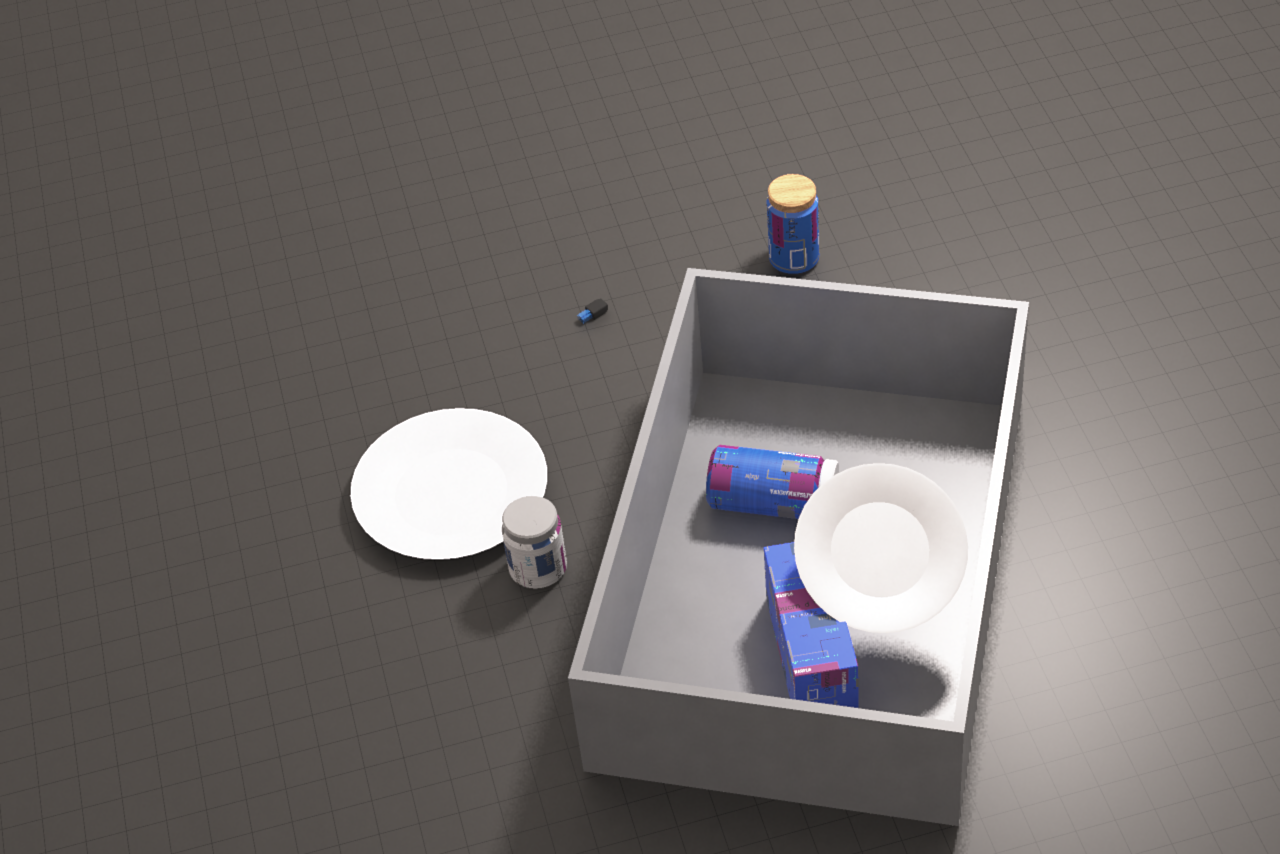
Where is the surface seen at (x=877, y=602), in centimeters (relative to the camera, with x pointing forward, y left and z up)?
(243.7, -25.4, -18.8)

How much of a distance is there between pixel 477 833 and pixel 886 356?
0.76 m

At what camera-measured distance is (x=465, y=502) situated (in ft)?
8.84

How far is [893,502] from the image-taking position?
8.097 feet

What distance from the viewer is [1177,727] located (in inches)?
95.04

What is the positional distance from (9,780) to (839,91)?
56.87 inches

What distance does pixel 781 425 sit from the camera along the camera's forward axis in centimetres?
273.8

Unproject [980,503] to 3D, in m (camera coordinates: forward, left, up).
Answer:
(2.635, -0.394, -0.088)

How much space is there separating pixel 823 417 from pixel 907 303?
189mm

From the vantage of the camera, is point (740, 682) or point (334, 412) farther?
point (334, 412)

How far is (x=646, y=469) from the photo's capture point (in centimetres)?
252.4

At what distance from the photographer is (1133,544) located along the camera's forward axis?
258.2cm

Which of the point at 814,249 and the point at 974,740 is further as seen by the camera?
the point at 814,249

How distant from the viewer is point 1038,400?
2.74m

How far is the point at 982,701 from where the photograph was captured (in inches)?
96.64

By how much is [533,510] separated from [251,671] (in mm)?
364

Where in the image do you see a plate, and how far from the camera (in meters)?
[881, 548], 2.455 meters

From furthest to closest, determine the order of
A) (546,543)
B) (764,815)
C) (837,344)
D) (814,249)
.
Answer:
1. (814,249)
2. (837,344)
3. (546,543)
4. (764,815)
